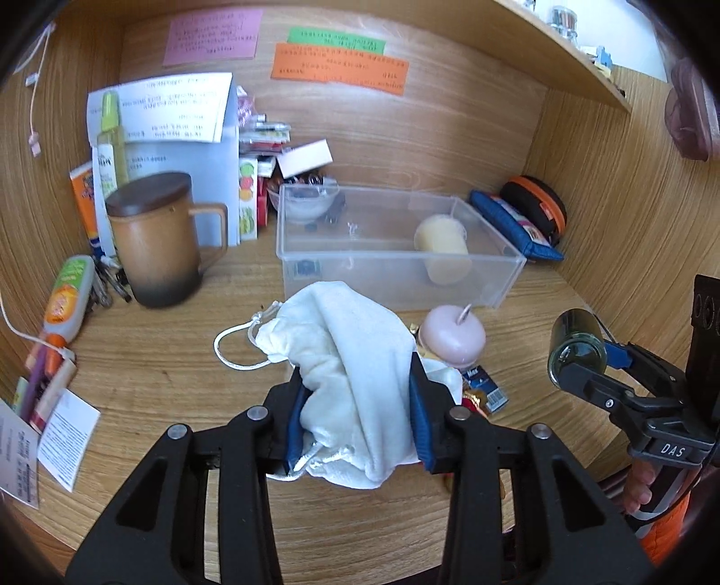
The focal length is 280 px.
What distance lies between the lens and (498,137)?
0.44 m

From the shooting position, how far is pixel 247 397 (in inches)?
7.27

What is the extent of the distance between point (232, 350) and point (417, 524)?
0.20m

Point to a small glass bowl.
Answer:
(303, 202)

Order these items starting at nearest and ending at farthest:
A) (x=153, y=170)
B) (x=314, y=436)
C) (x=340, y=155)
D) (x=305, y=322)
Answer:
(x=314, y=436), (x=305, y=322), (x=153, y=170), (x=340, y=155)

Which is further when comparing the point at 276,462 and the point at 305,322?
the point at 305,322

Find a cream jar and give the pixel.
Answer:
[443, 249]

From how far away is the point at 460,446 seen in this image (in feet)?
0.22

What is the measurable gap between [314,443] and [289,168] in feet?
1.13

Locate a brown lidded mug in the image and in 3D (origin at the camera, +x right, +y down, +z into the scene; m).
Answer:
(155, 239), at (-0.171, -0.044, 0.183)

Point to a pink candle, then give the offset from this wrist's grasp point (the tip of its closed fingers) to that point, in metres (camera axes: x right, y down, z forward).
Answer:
(454, 335), offset (0.078, 0.001, 0.088)

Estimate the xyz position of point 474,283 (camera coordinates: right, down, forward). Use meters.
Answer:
(0.122, -0.009, 0.280)

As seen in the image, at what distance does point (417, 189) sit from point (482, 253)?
21.7 cm

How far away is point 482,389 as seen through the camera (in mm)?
216

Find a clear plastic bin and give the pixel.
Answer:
(495, 287)

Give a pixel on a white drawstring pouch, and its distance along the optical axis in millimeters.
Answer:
(345, 354), 96 millimeters

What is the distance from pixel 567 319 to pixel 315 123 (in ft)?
1.36

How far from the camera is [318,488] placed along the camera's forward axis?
144 millimetres

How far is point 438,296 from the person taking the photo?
281mm

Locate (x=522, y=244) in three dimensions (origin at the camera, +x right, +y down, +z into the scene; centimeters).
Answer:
(26.2, -7.7, 38.9)

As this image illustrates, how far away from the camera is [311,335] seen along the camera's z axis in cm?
10.9

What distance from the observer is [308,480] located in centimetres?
14.7

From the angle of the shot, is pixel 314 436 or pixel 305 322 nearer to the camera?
pixel 314 436
